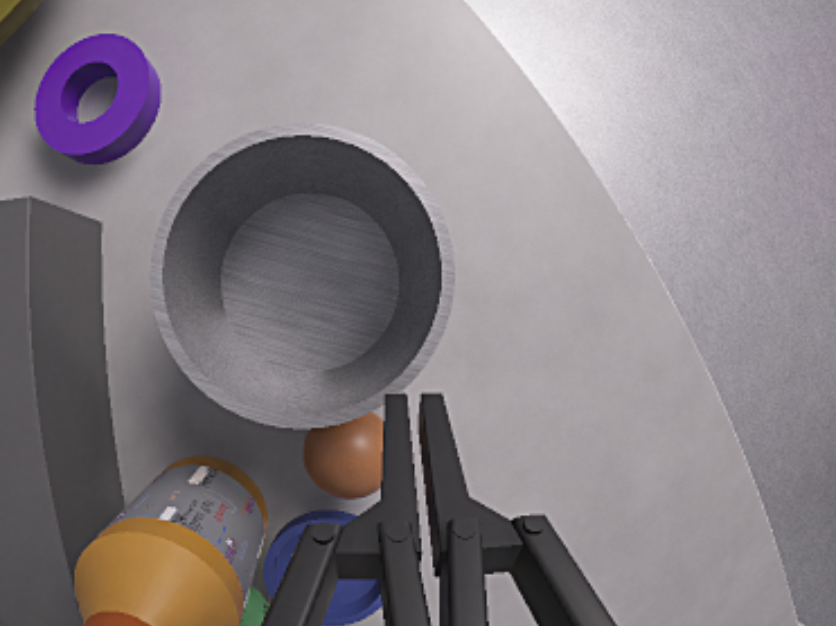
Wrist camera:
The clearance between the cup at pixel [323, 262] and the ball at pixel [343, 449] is 1 cm.
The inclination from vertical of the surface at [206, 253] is 6 degrees.
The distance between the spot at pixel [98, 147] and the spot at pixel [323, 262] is 12 cm.
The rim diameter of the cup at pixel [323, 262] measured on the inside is 9 cm.
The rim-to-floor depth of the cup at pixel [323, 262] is 6 cm.
